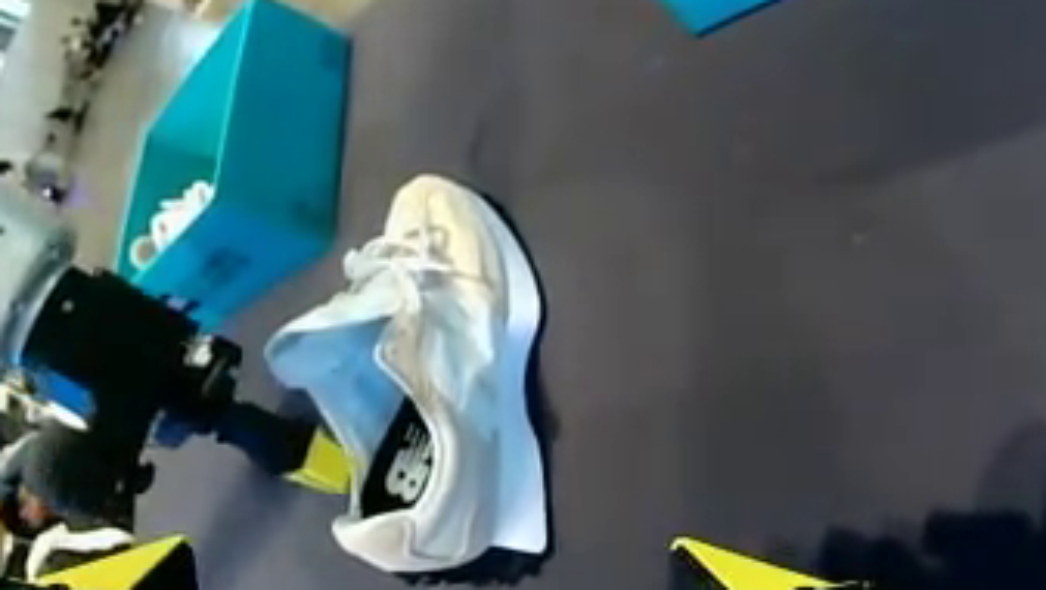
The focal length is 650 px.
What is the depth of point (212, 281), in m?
0.731
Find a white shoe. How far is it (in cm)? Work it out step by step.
Pixel: (414, 358)
Endpoints: (278, 378), (526, 373)
Size in pixels = sqrt((526 - 278)**2 + (378 - 373)**2) = 248 px
True size ~ 15.4 cm
Depth = focal length * true size / size in pixels = 650 * 15.4 / 248 = 40.4 cm
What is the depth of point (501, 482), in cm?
37.4
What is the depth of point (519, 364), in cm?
41.6
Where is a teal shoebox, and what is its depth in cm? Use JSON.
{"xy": [249, 125], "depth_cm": 62.4}
